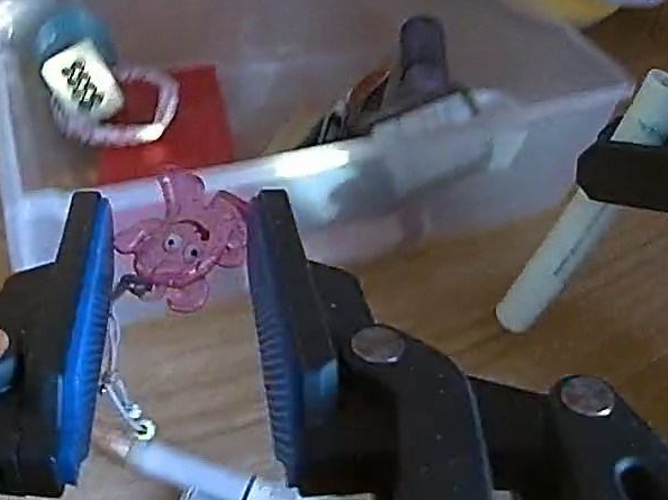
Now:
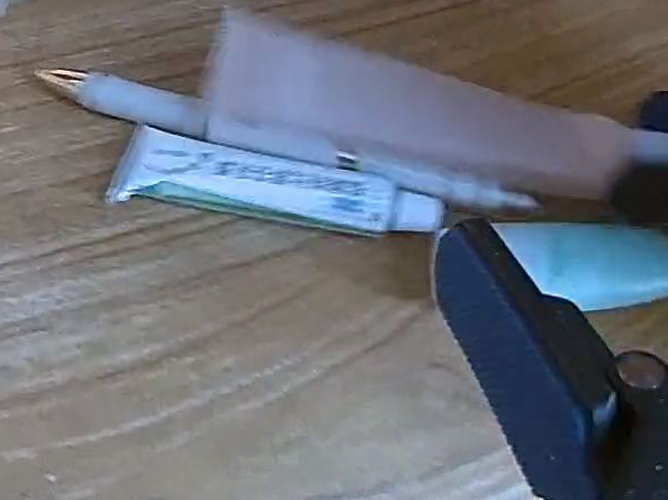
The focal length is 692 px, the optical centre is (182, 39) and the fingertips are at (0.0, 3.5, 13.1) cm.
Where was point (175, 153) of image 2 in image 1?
out of view
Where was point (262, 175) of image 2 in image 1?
out of view
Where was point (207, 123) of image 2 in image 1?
[247, 493]
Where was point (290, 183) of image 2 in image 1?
out of view
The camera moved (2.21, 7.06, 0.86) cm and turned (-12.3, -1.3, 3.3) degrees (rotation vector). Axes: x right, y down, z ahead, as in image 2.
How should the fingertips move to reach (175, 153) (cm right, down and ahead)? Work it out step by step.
In image 1: out of view, so can't triangulate
Depth by eye: about 17.9 cm
Right of the camera = (x - centre x) * depth / focal length = (175 - 182) * 17.9 / 692 = -0.2 cm
Down from the camera = (y - centre y) * depth / focal length = (153 - 39) * 17.9 / 692 = 2.9 cm
From the fingertips = (right, down, depth) - fingertips = (-0.2, 2.9, 17.9) - (0.0, 3.5, 13.1) = (-0.2, -0.6, 4.8) cm
Between the fingers? no
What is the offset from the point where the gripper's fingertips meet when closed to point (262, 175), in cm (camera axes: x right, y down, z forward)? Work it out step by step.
In image 1: out of view, so can't triangulate
Depth by eye: about 17.0 cm
Right of the camera = (x - centre x) * depth / focal length = (262 - 182) * 17.0 / 692 = 2.0 cm
Down from the camera = (y - centre y) * depth / focal length = (175 - 39) * 17.0 / 692 = 3.3 cm
From the fingertips = (right, down, depth) - fingertips = (2.0, 3.3, 17.0) - (0.0, 3.5, 13.1) = (2.0, -0.2, 3.9) cm
Between the fingers? no
